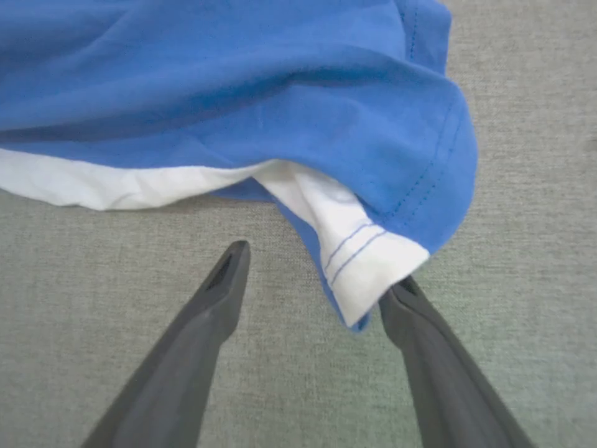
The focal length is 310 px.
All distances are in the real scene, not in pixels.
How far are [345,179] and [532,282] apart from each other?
7.7 centimetres

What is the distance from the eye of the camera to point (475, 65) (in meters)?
0.130

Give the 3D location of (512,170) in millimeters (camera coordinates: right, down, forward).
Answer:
(82, -21, 117)

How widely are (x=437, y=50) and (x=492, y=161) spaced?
0.050 metres

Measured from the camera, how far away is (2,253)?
0.501ft

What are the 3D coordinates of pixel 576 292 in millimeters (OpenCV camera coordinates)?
(96, 24, 104)

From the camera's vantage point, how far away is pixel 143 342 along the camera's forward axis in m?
0.129

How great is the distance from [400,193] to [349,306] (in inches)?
1.56

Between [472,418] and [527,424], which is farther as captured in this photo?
[527,424]

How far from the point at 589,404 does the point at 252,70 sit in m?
0.162

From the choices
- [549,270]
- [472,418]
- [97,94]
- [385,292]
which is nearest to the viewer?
[472,418]

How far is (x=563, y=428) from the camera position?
0.096 meters

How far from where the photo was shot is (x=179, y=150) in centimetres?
13.0

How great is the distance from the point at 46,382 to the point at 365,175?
0.537ft

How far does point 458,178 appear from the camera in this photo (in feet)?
0.330

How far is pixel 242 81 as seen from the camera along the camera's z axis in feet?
0.381

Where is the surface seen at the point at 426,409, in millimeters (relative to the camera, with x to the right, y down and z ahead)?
(27, 39, 64)

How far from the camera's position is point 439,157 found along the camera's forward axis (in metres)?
0.100

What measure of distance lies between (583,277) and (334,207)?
0.299 feet

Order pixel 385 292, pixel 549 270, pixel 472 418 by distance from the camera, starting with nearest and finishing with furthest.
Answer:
pixel 472 418, pixel 385 292, pixel 549 270

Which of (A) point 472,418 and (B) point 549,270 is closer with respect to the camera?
(A) point 472,418

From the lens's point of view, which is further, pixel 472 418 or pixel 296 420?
pixel 296 420

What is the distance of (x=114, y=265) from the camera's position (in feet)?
0.456
